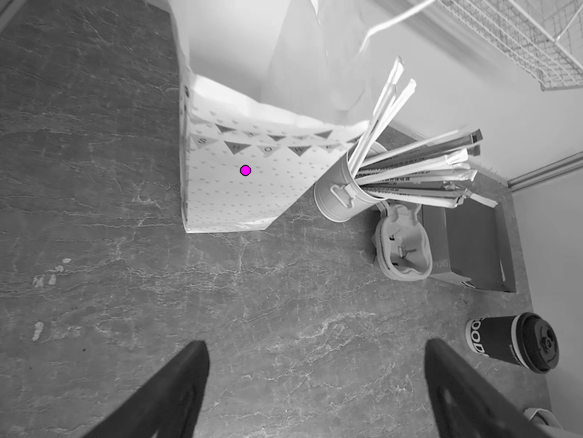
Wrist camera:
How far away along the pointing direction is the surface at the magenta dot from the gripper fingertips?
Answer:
0.14 m
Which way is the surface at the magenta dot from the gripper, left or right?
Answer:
left
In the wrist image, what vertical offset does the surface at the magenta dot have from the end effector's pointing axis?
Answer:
up 0.03 m
